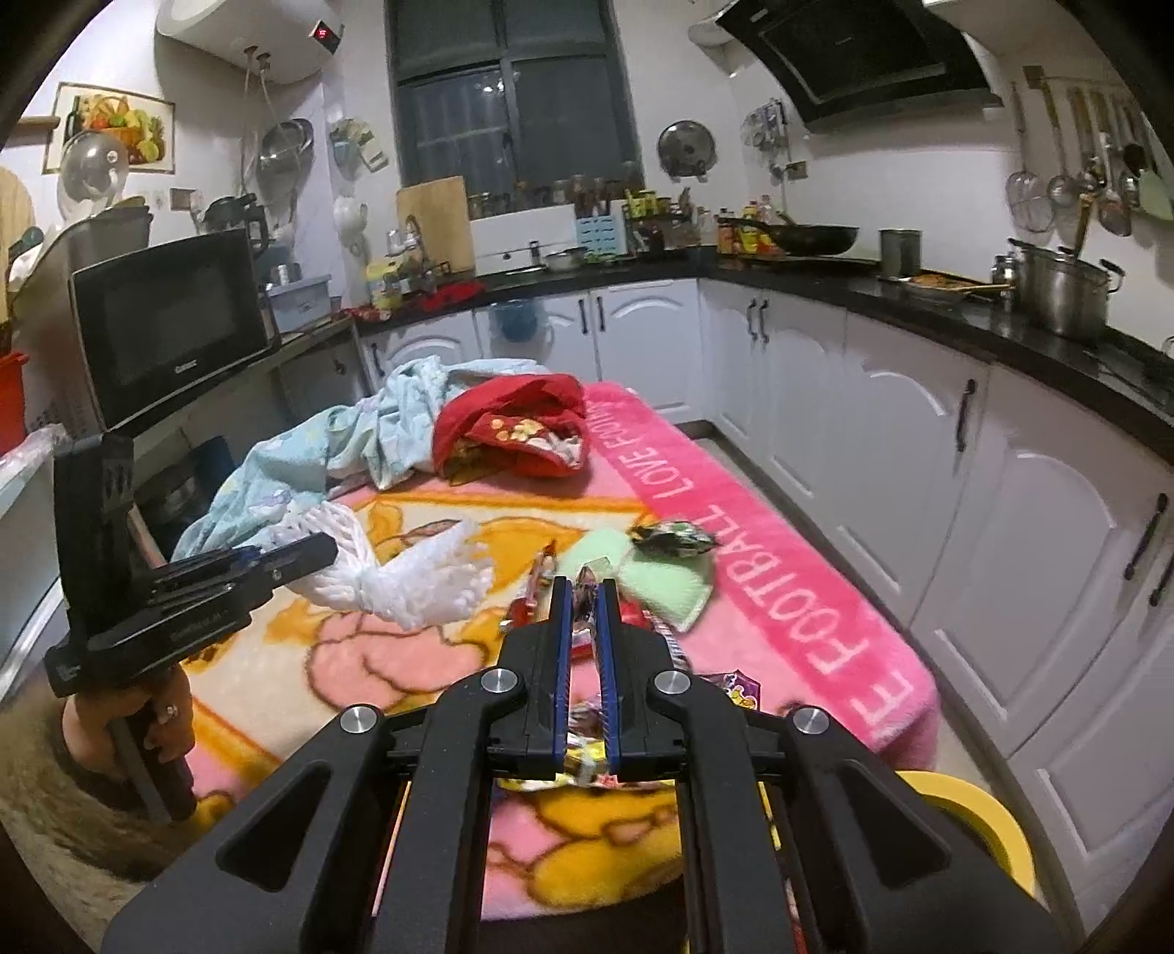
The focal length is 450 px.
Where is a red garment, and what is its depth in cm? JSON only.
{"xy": [523, 422], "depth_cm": 54.6}
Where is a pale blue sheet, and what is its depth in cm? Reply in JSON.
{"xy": [381, 435], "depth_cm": 60.9}
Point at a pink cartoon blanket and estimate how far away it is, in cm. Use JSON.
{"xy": [784, 621], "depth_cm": 32.9}
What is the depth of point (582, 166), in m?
1.782
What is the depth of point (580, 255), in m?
1.770
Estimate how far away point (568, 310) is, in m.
1.516
